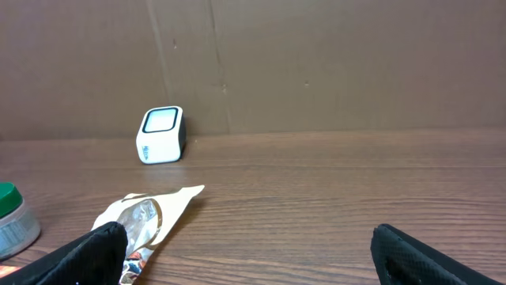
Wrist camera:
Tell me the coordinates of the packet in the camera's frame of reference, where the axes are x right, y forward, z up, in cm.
(-13.5, 33.7, -9.4)
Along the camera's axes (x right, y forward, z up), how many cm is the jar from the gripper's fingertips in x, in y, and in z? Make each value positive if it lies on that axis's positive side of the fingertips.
(-30.8, 24.6, -8.1)
